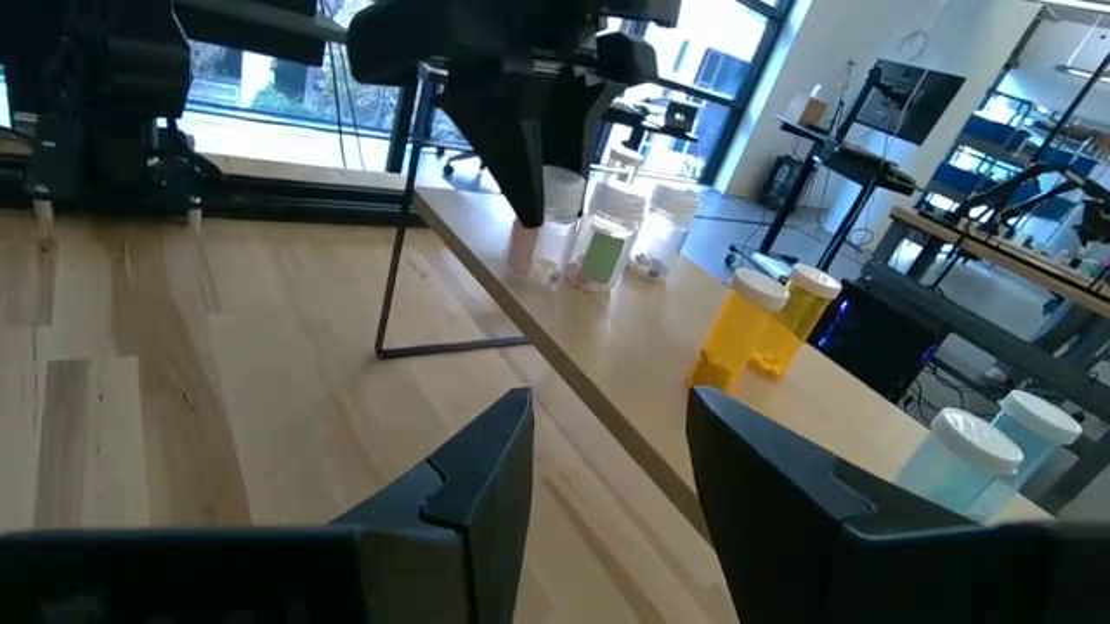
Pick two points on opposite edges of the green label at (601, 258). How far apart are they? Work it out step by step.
Physical size ≈ 3.0 cm
Edge pixels: (593, 282), (609, 236)
Apparent size = √((609 − 593)² + (282 − 236)²) = 49 px
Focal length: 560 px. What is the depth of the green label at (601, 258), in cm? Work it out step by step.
Depth = focal length × physical size / apparent size = 560 × 3.0 / 49 = 34.3 cm
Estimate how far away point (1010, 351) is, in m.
2.362
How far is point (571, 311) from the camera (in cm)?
30.8
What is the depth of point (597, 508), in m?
0.394
